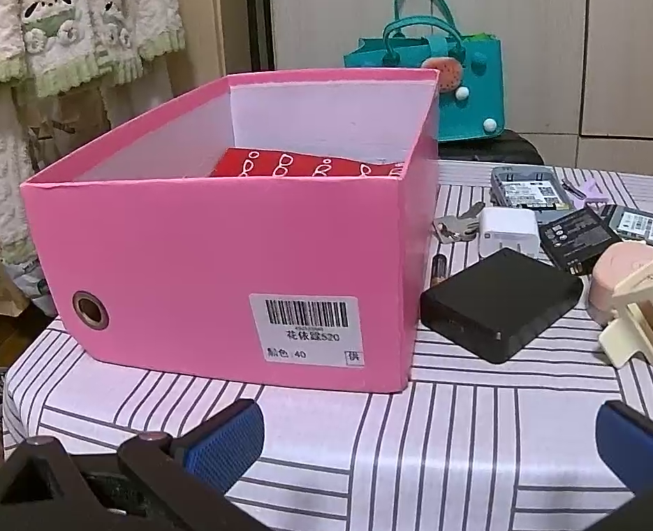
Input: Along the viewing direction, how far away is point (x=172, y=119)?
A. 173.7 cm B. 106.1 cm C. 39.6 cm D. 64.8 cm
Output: C
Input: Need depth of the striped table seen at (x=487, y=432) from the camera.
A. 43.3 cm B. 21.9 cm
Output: B
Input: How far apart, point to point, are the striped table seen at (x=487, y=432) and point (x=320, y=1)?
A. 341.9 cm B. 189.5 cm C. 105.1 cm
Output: C
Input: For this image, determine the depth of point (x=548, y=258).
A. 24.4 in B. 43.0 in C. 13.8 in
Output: C
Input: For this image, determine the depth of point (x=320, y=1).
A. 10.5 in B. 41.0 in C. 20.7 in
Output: B
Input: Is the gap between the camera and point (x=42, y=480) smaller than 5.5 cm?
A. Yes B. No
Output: B
